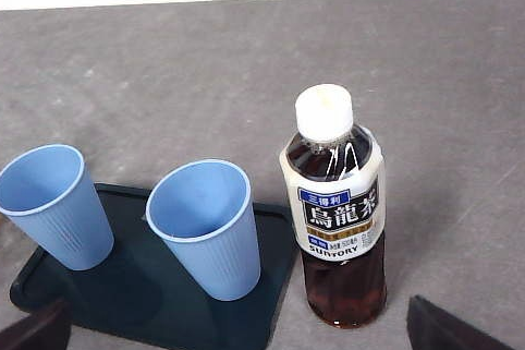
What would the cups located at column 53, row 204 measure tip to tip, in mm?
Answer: 121 millimeters
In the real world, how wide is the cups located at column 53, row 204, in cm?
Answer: 8 centimeters
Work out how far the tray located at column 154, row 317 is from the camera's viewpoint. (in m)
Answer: 0.43 meters
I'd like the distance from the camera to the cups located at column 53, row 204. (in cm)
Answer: 41 centimeters
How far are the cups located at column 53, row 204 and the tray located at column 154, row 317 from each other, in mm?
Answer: 130 millimeters
